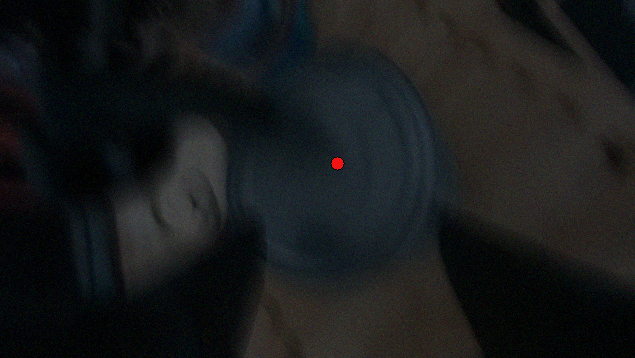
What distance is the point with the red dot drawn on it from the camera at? ~117mm.
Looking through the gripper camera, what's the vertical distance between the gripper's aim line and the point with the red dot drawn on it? 20mm up.
